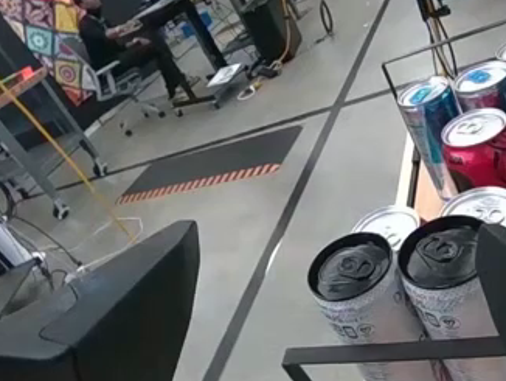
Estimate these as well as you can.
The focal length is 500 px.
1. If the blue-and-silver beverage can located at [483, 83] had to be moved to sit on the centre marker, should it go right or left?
left
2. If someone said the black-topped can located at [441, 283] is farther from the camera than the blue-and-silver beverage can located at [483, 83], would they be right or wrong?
wrong
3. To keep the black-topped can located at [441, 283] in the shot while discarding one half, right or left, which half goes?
left
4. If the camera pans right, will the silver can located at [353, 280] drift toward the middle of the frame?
yes
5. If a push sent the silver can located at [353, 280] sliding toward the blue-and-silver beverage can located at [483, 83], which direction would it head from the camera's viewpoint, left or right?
right
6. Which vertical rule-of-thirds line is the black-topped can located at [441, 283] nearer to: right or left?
right
